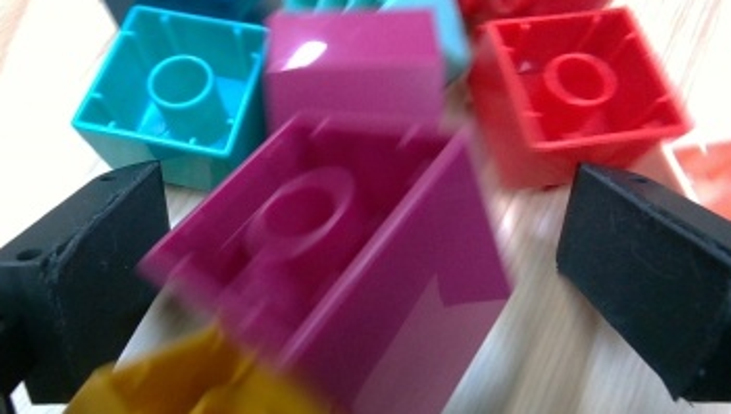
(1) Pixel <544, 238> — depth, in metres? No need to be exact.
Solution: 0.10
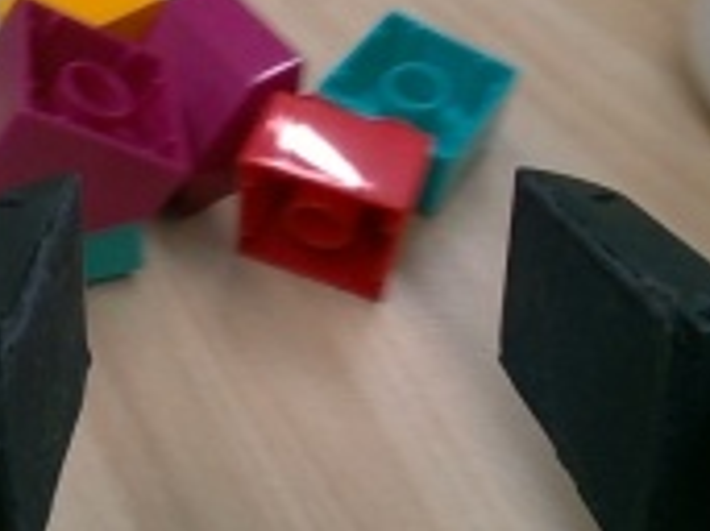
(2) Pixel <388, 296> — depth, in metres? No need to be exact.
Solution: 0.19
